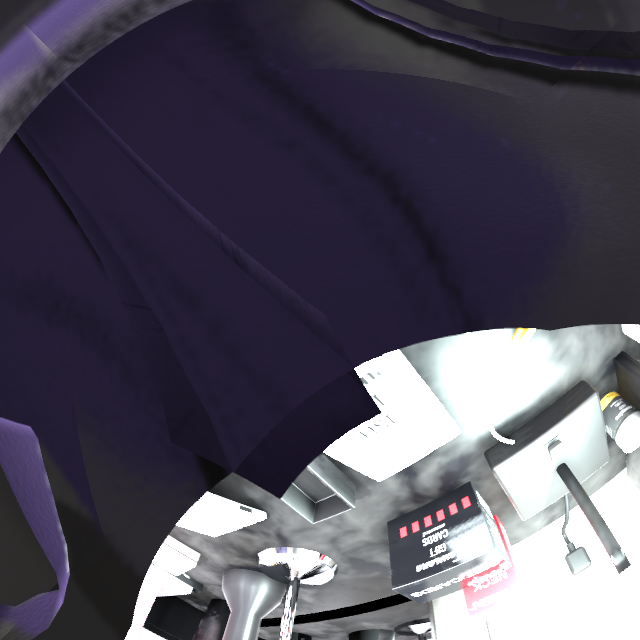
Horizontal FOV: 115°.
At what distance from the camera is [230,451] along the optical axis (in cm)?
1.8

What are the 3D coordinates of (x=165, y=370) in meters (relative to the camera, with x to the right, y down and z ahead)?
(-0.012, 0.004, 0.023)

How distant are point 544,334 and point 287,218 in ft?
0.855

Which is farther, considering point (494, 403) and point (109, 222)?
point (494, 403)

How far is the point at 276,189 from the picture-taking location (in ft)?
0.119

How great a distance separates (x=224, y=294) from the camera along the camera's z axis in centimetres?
2.9

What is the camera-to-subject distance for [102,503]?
0.050 feet

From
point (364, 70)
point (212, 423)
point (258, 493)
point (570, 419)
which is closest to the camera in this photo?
point (212, 423)

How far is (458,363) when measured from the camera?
9.00 inches

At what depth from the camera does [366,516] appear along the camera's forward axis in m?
0.289

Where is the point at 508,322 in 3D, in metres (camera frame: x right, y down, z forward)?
(0.011, 0.000, 0.017)

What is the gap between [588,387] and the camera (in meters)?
0.209

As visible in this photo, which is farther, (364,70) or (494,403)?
(494,403)

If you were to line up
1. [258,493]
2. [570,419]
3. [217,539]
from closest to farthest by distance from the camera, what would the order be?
[570,419]
[258,493]
[217,539]

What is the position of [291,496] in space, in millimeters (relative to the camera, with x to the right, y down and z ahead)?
(-26, 162, 262)

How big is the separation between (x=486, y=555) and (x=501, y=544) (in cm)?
4.3

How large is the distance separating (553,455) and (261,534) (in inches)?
12.69

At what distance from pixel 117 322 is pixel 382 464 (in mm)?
251

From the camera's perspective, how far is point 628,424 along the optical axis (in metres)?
0.179

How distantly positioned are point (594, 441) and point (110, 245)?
0.365 meters

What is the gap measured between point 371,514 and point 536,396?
0.658 ft

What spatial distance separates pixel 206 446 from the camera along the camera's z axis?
0.059 feet

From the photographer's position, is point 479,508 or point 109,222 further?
point 479,508
